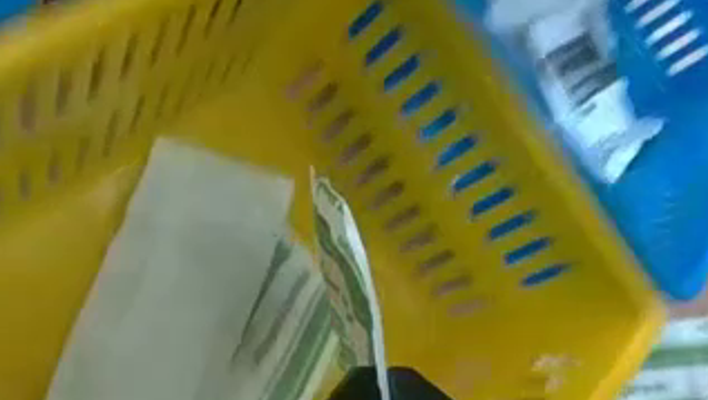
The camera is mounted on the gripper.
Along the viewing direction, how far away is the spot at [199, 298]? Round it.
16 cm
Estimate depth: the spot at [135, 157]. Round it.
16 cm
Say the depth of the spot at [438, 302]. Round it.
19 cm
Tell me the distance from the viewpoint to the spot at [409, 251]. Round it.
19 cm
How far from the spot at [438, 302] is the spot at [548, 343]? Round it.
3 cm
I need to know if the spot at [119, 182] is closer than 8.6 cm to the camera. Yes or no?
no
